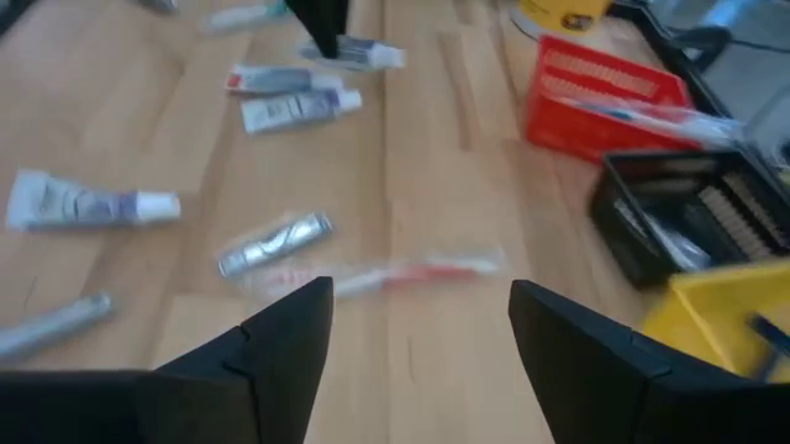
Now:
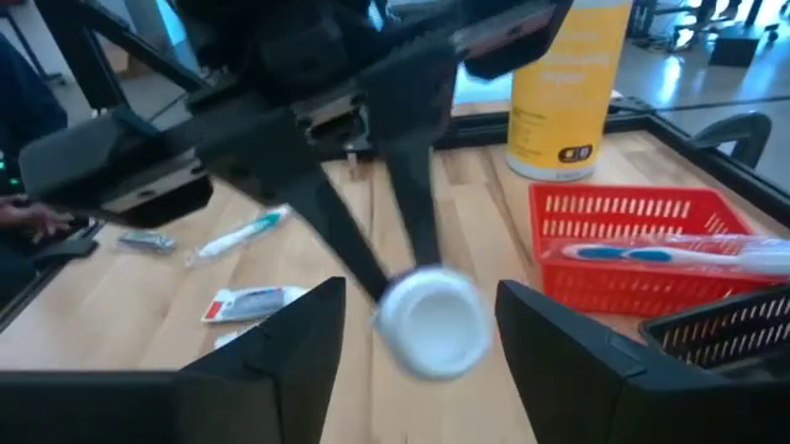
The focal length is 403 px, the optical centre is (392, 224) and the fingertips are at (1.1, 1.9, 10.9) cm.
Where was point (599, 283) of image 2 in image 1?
[577, 122]
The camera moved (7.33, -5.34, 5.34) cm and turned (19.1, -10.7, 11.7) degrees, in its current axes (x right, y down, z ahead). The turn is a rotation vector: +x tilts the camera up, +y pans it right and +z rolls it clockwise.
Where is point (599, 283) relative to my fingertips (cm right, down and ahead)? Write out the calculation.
Same point in image 1: (577, 122)
Lens distortion: small
Without the rotation = (577, 122) rotated by (-19.1, 10.7, -11.7) degrees = (653, 209)
Parallax in y = 209 - 283 = -74 px
Pixels from centre = 209 - 224 = -15 px
Depth = (focal length * move down - pixels from centre * move ahead) / parallax = (403 * (-5.34) - (-15) * 5.34) / (-74) = (-2152.02 - (-80.1)) / (-74) = -2071.92 / (-74) = 28.0 cm
Right of the camera = (x - centre x) * depth / focal length = (599 - 392) * 28.0 / 403 = 14.4 cm
Down from the camera = (y - centre y) * depth / focal length = (283 - 224) * 28.0 / 403 = 4.1 cm
Offset = (right, down, depth) - fingertips = (14.4, 4.1, 28.0) - (1.1, 1.9, 10.9) = (13.3, 2.2, 17.1) cm
Between the fingers? no
